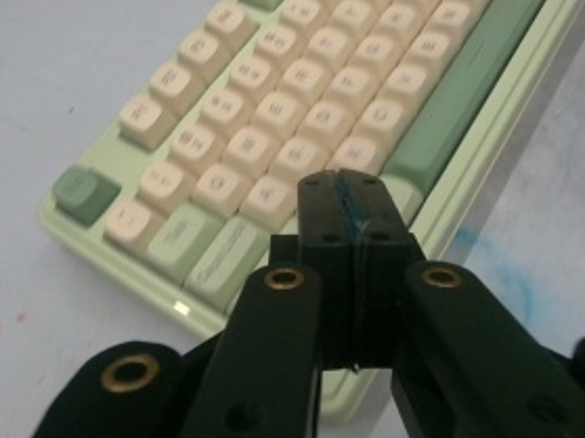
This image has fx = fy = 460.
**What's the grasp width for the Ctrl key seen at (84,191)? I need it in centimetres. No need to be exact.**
~2 centimetres

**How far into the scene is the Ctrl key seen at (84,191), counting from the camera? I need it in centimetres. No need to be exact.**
~17 centimetres

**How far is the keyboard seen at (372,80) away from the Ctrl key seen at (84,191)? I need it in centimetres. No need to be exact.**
~12 centimetres

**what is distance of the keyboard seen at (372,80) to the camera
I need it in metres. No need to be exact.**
~0.18 metres

